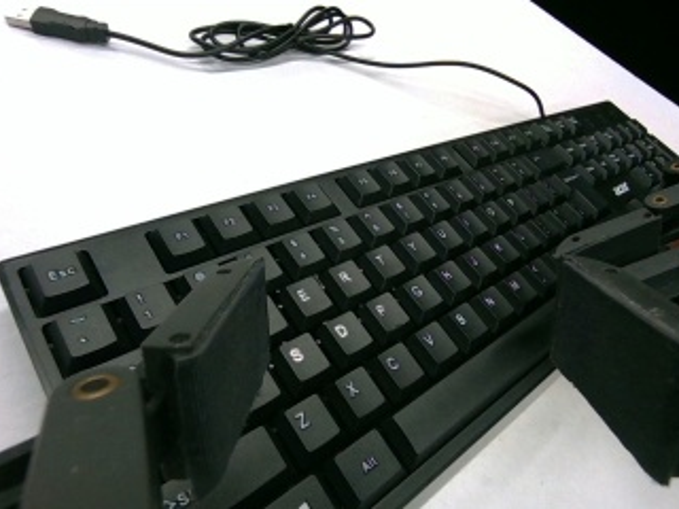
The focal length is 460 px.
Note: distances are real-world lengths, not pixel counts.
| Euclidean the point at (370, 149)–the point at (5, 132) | 0.17 meters |
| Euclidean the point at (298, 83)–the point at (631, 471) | 0.27 meters |
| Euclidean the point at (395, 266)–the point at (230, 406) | 0.12 meters |
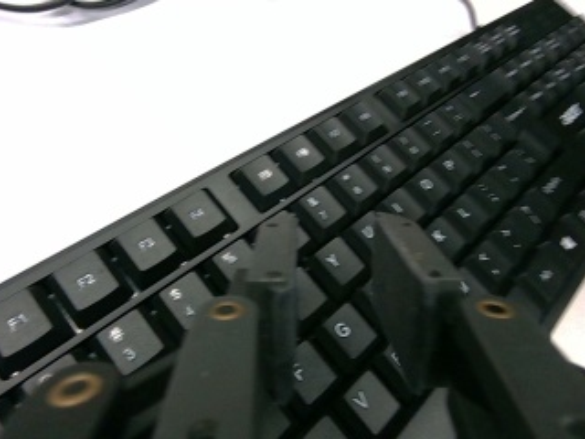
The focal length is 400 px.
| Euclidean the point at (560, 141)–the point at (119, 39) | 0.23 meters |
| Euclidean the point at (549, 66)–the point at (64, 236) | 0.28 meters |
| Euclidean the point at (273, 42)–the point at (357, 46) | 0.05 meters |
